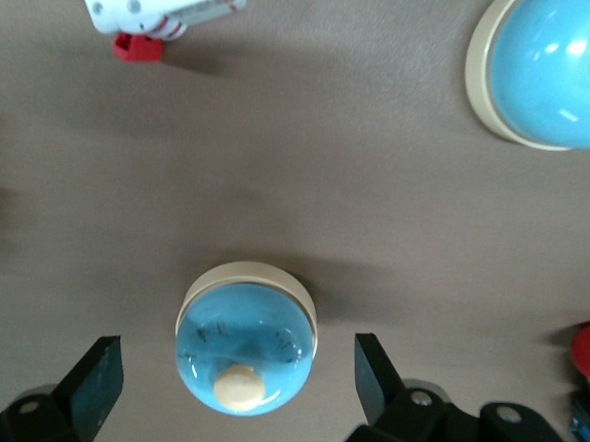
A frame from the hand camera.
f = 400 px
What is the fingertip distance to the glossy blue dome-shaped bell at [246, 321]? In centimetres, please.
1.7 centimetres

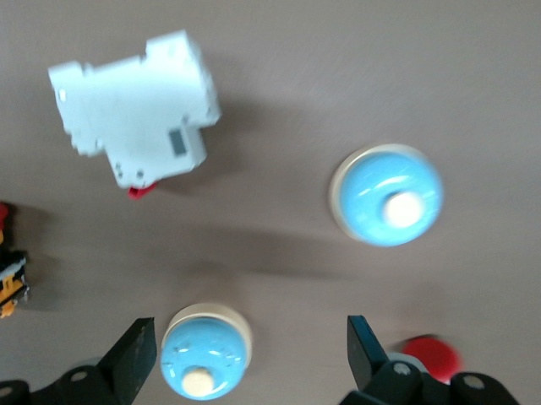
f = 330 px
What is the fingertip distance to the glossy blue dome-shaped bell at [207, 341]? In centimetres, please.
6.6 centimetres

